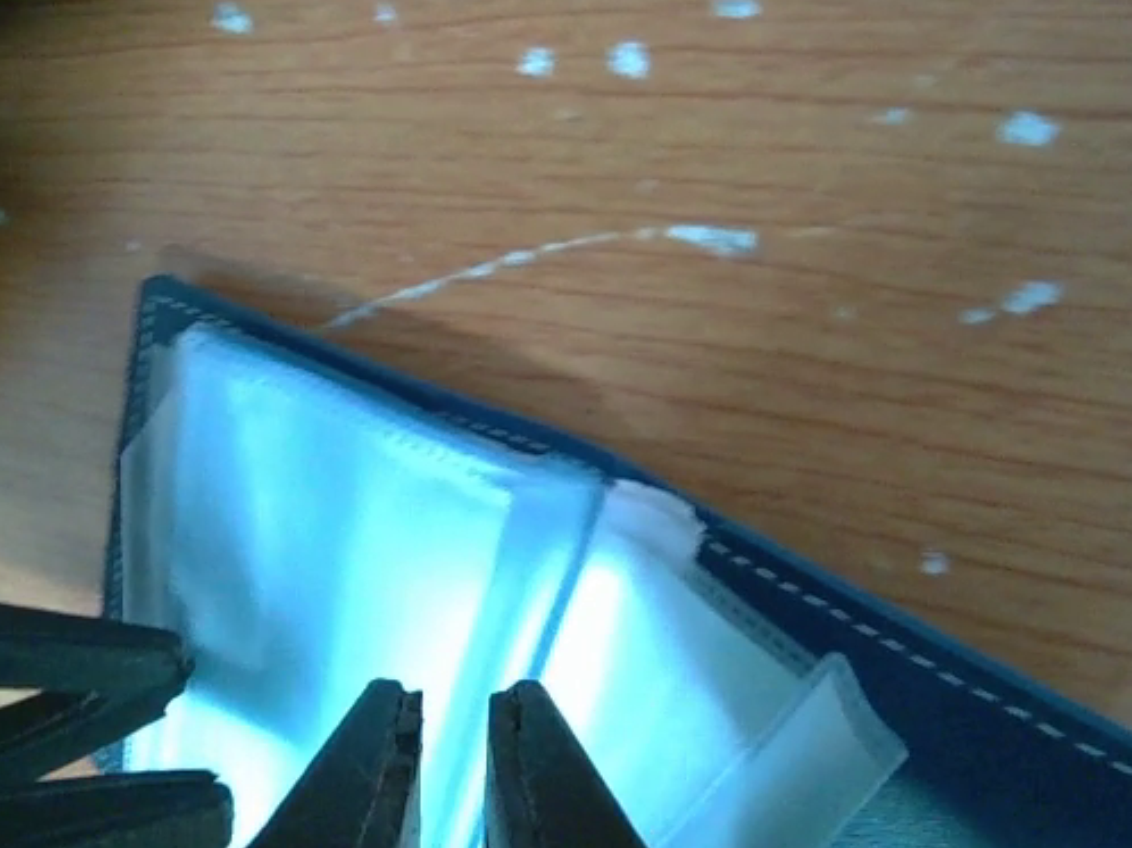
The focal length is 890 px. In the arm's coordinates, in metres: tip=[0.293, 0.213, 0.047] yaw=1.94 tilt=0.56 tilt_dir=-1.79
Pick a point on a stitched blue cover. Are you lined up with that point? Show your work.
Stitched blue cover: pixel (1019, 837)
Where the gripper would land: (556, 623)
Error right in the picture ≈ 0.055 m
Error up in the picture ≈ -0.017 m
Picture right, in the arm's axes = (cos(yaw), sin(yaw)) = (cos(1.94), sin(1.94)) = (-0.361, 0.933)
Picture up, in the arm's axes = (-sin(yaw), cos(yaw)) = (-0.933, -0.361)
Move = error right × picture right + error up × picture up = 0.055 × (-0.361, 0.933) + (-0.017) × (-0.933, -0.361) = (-0.004, 0.057) m
Target = tip + move = (0.293, 0.213) + (-0.004, 0.057) = (0.289, 0.270) m
Distance to move = √((-0.004)² + 0.057²) = 0.057 m
Lined up (within 0.02 m)? 0.057 ≥ 0.02, so no
